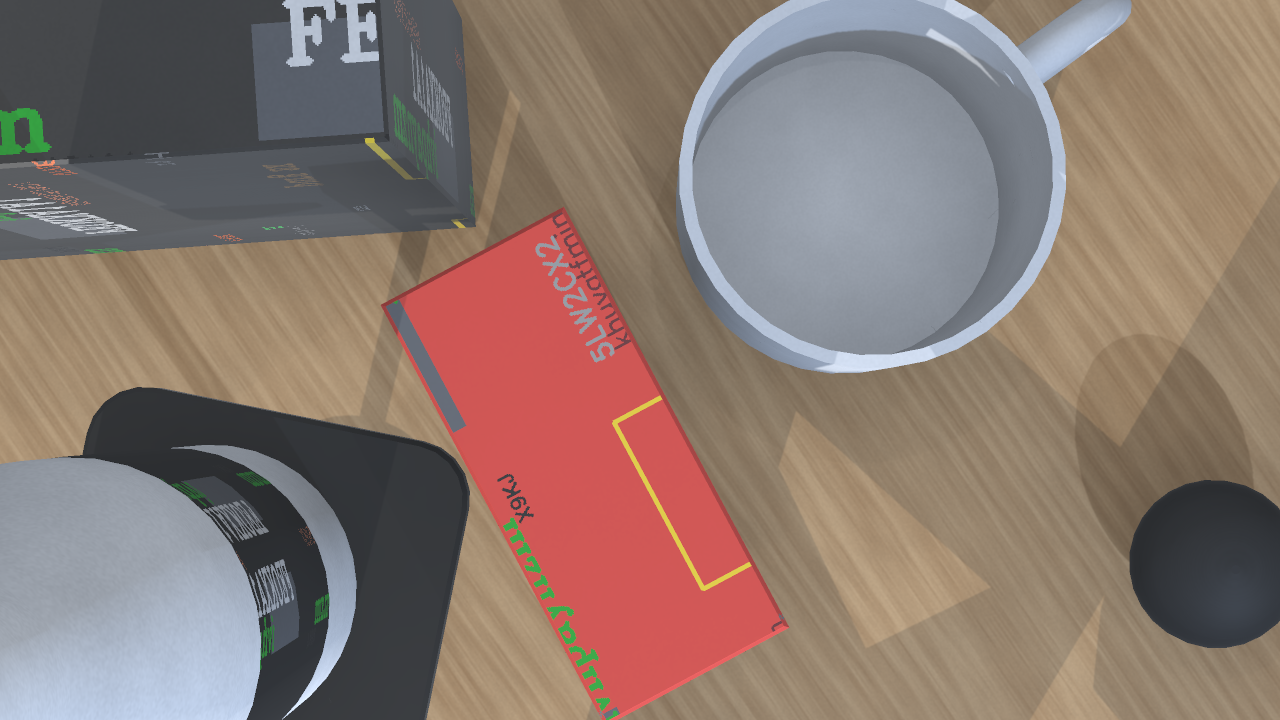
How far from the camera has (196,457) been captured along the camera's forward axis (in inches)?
16.37

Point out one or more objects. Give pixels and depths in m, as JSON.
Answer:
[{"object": "ball", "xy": [1209, 563], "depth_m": 0.567}, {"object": "mug", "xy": [876, 176], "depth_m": 0.608}]

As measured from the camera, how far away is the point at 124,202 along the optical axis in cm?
48.7

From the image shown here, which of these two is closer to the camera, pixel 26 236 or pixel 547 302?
pixel 547 302

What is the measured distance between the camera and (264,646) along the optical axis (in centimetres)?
36.4

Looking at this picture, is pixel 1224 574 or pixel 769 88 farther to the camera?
pixel 769 88

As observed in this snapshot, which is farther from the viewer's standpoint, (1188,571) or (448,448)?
(448,448)

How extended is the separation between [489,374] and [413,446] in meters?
0.055

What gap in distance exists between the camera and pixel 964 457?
610 millimetres

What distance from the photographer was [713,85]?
1.723 feet

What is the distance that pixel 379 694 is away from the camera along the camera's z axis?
47.6 cm

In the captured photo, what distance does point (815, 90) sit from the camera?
0.608 m

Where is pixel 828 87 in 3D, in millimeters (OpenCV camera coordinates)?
(50, -72, 608)

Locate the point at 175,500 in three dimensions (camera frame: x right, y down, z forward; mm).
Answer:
(-71, 22, 352)

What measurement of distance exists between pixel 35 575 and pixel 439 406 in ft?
0.428

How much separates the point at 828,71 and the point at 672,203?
5.4cm

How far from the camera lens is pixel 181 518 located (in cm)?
34.4

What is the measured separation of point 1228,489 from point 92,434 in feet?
0.924
